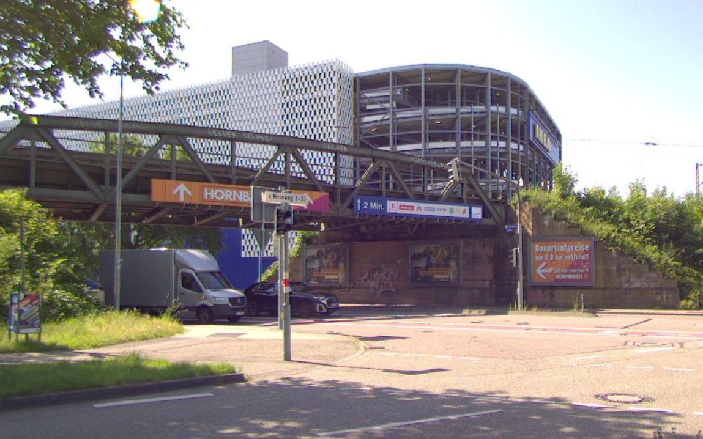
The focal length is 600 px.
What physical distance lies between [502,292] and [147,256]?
71.0ft

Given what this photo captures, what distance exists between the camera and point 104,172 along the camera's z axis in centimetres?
2837

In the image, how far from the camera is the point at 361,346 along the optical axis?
14.8m

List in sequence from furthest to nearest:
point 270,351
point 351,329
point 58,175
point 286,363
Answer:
point 58,175 > point 351,329 > point 270,351 > point 286,363

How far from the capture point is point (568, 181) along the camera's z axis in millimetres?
39500

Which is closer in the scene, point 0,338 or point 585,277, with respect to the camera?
point 0,338

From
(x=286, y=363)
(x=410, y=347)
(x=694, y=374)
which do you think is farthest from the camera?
(x=410, y=347)

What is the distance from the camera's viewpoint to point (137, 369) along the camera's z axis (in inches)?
375

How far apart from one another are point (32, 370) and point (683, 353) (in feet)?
40.5

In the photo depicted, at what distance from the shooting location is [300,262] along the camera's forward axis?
44328 mm

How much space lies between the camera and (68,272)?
23.0 meters

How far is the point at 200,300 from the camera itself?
81.3 feet

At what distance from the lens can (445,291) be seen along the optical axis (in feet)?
128

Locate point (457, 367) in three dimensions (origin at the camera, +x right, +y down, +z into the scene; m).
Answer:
(1.95, 2.62, 10.82)

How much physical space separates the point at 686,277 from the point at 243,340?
28.2 meters

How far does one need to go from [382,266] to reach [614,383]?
33045mm

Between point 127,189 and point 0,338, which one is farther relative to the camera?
point 127,189

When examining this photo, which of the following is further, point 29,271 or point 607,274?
point 607,274

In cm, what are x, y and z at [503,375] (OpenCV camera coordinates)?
(251, 246, 963)

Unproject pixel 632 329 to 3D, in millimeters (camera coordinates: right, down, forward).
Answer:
(8796, 3296, 18101)

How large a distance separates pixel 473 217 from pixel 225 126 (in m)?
16.0

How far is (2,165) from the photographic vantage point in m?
27.5

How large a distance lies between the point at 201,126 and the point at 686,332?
915 inches
